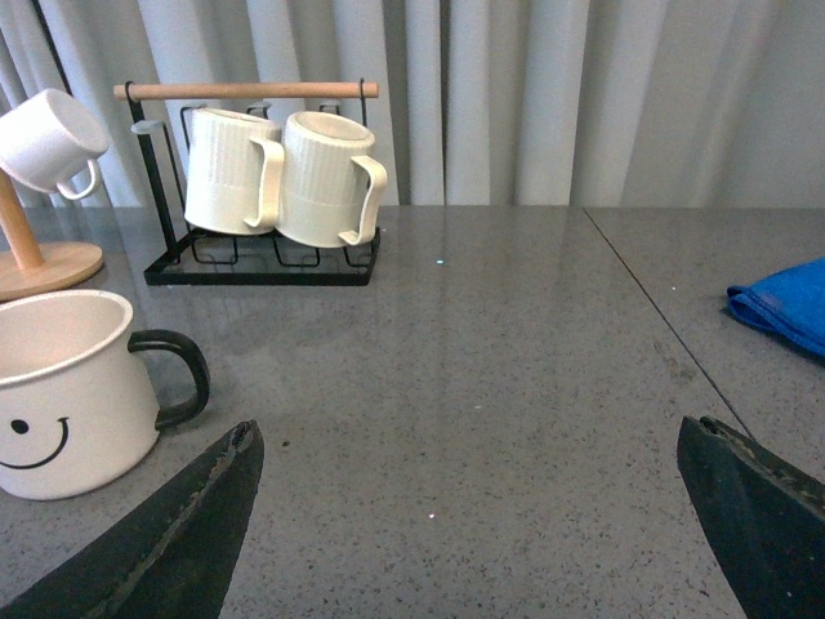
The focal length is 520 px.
Only counting the approach direction, the blue cloth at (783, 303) is forward of the fingertip plane by 0.294 m.
Lining my fingers up with the blue cloth takes a sideways move of 0.297 m right.
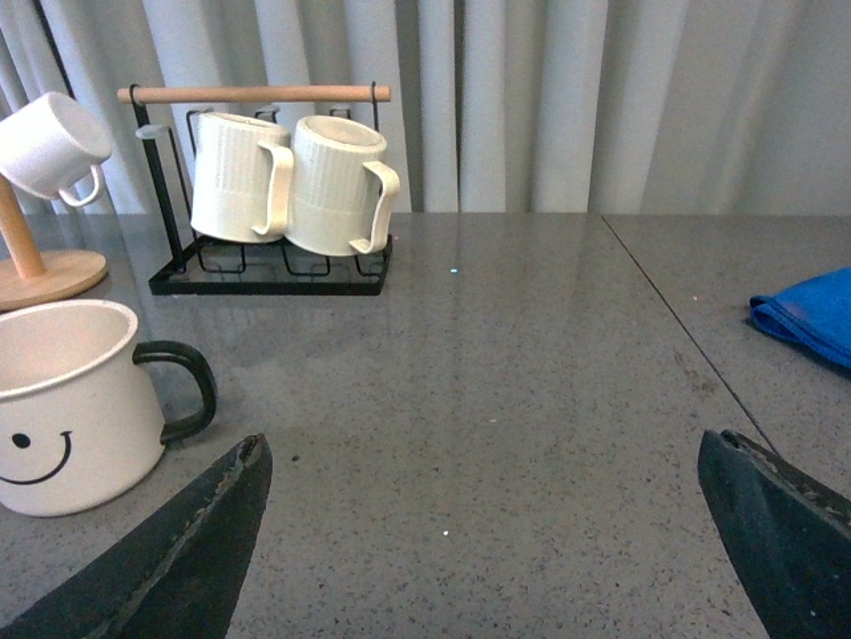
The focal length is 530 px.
Only counting the approach direction, the blue cloth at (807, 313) is forward of the fingertip plane by 0.294 m.
Lining my fingers up with the blue cloth takes a sideways move of 0.297 m right.
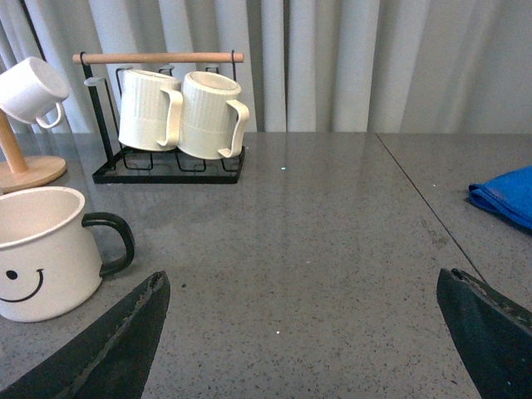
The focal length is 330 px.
Only counting the approach direction, the blue cloth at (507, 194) is forward of the fingertip plane by 0.295 m.
Lining my fingers up with the blue cloth takes a sideways move of 0.300 m right.
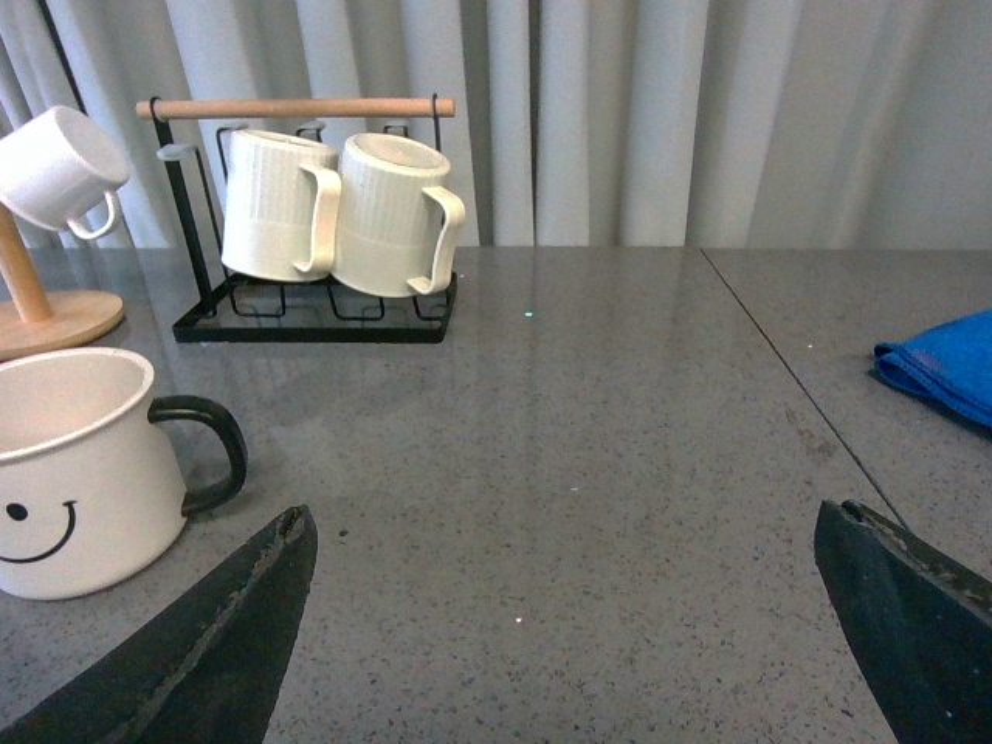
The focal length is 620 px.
Only counting the approach direction, the blue cloth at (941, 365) is forward of the fingertip plane by 0.293 m.
Lining my fingers up with the blue cloth takes a sideways move of 0.296 m right.
